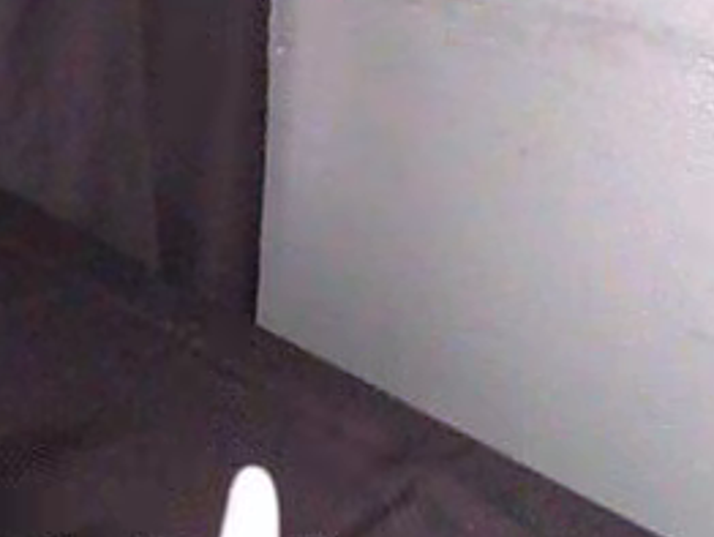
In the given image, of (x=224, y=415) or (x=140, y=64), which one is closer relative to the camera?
(x=224, y=415)

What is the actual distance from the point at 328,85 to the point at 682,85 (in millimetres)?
309

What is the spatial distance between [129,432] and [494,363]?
453mm

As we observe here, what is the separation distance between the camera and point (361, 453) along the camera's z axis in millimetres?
528

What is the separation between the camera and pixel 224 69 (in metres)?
0.94

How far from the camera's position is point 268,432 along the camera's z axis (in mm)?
536

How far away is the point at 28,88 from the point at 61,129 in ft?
0.16

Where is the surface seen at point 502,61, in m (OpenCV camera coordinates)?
(0.107, -0.157, 0.833)

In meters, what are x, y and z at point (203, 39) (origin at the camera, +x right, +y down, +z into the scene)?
(-0.135, -0.202, 0.928)

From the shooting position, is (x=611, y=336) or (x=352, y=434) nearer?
(x=352, y=434)

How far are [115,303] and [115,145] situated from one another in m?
0.36

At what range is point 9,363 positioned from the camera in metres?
0.57

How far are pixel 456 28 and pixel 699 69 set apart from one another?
0.611ft

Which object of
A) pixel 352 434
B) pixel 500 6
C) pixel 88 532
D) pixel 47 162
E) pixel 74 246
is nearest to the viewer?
pixel 88 532

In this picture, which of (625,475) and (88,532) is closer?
(88,532)

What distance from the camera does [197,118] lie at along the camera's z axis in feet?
3.14

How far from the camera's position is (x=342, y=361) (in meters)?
1.03

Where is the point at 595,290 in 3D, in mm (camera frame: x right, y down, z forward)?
(172, 14, 842)

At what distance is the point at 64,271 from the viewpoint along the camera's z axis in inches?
26.37

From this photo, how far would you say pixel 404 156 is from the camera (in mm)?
917

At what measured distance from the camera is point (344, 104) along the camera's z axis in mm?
942

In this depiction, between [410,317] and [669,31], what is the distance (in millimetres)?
334

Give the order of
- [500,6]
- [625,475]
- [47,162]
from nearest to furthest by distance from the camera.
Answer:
[500,6] → [625,475] → [47,162]
